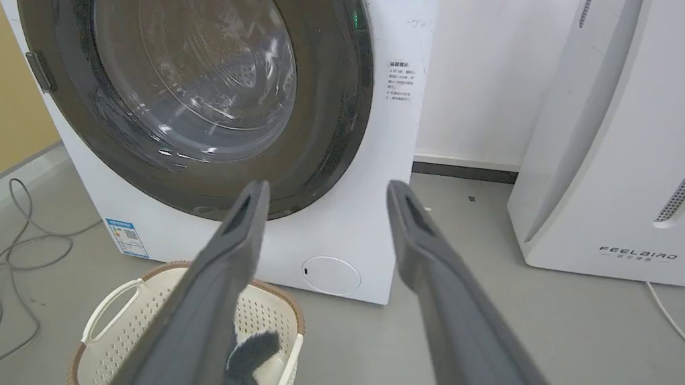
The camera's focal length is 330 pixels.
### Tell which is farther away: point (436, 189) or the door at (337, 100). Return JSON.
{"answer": "point (436, 189)"}

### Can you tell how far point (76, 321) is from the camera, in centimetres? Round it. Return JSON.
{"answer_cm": 64}

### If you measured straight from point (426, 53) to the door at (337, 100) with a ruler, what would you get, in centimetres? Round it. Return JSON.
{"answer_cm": 11}

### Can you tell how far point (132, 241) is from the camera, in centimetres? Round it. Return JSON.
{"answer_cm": 69}

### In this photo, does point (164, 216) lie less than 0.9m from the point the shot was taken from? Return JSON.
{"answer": true}

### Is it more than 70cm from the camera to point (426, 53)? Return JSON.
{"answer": false}

